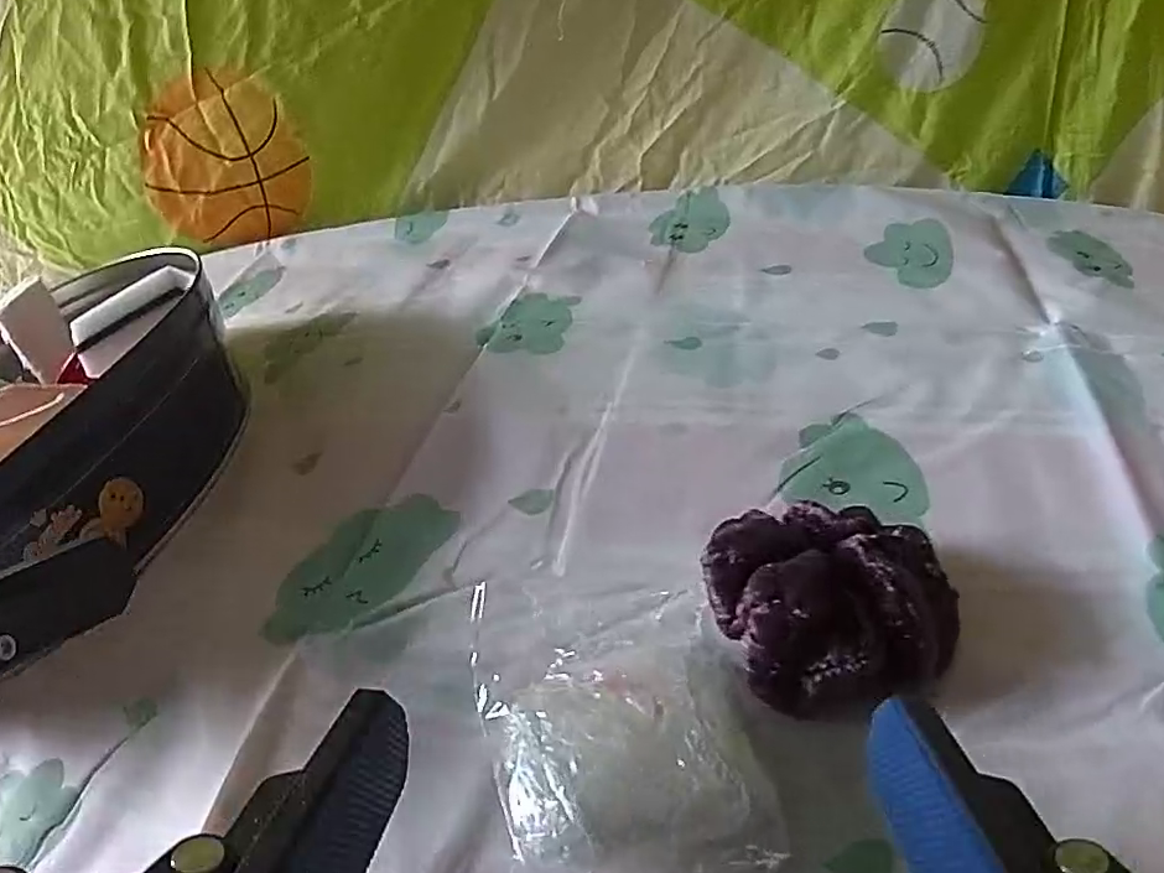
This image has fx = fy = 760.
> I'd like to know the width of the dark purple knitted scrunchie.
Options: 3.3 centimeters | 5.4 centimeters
5.4 centimeters
